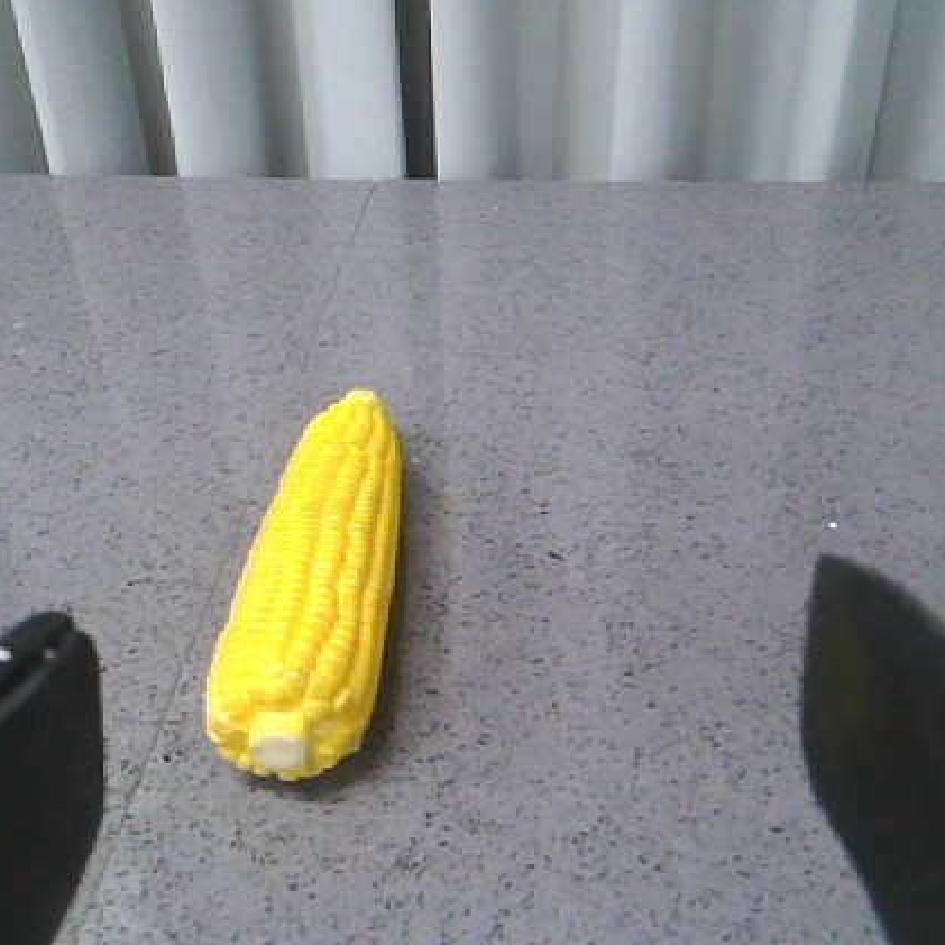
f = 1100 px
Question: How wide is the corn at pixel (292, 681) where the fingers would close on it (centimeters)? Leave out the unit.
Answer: 4.7

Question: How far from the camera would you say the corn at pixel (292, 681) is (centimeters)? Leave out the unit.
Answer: 30.6

